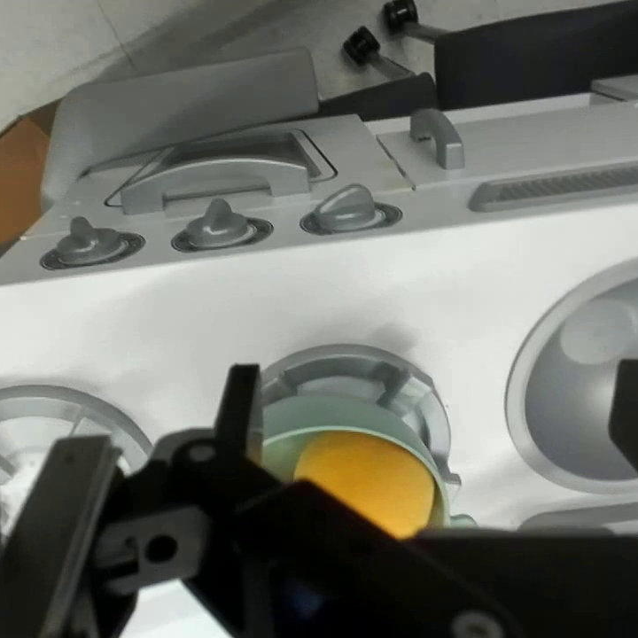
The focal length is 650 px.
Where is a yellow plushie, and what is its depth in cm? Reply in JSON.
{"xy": [361, 468], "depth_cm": 29.6}
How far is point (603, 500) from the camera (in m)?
0.411
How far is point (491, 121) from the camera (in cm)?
58.9
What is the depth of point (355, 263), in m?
0.333
